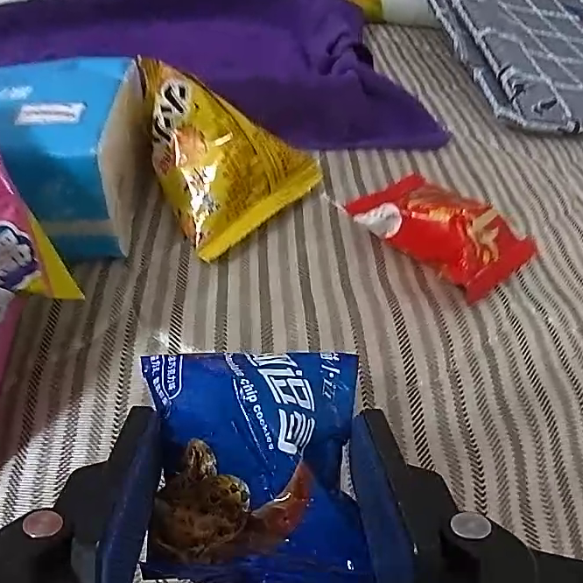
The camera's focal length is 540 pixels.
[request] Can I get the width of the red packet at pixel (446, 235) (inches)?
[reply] Approx. 1.3 in
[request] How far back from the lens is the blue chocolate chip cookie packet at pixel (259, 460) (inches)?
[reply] Approx. 4.1 in
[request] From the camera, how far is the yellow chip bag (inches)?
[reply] Approx. 8.3 in
